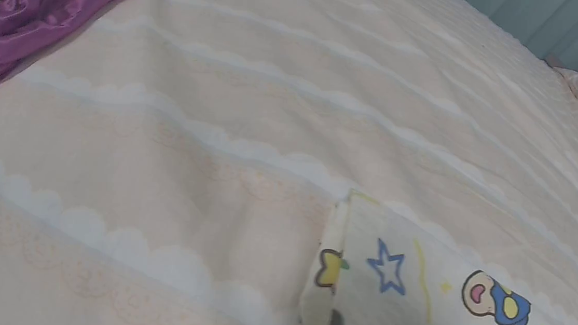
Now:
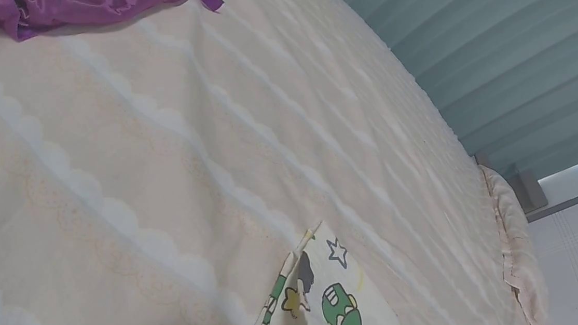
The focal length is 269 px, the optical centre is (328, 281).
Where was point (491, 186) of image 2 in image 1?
[575, 88]
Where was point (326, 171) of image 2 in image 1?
[362, 91]
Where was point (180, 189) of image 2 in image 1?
[151, 167]
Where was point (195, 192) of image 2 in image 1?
[173, 164]
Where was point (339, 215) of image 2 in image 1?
[395, 141]
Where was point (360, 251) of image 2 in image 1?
[438, 183]
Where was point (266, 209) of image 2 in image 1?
[281, 156]
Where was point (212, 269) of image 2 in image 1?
[209, 259]
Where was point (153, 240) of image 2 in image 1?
[124, 241]
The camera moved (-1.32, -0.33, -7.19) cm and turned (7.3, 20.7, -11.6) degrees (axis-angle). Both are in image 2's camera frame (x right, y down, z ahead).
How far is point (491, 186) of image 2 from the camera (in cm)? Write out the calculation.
Match in image 1: (575, 88)
Lens distortion: too large to triangulate
Depth by eye ≈ 104.6 cm
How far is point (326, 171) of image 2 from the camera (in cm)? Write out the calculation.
Match in image 1: (362, 91)
Lens distortion: too large to triangulate
Depth by eye ≈ 26.8 cm
